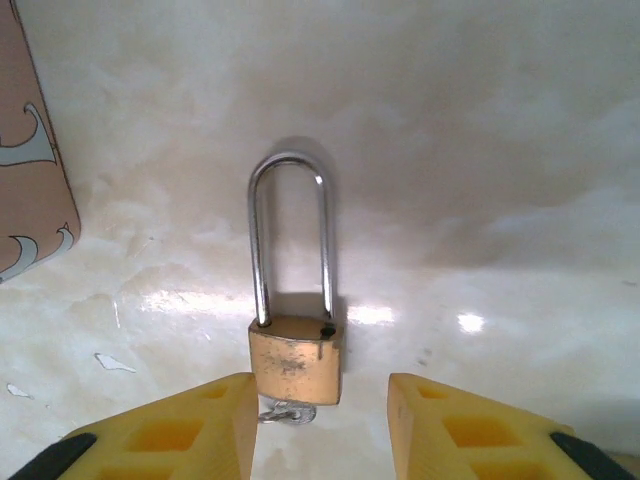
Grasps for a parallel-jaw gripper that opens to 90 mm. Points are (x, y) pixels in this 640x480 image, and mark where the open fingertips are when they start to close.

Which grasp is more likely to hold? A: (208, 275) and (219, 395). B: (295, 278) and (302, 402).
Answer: B

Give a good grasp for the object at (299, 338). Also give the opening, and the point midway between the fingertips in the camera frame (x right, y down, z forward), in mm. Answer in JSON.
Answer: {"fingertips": [[217, 314], [384, 370]], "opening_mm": 59, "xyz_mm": [-6, 33, 131]}

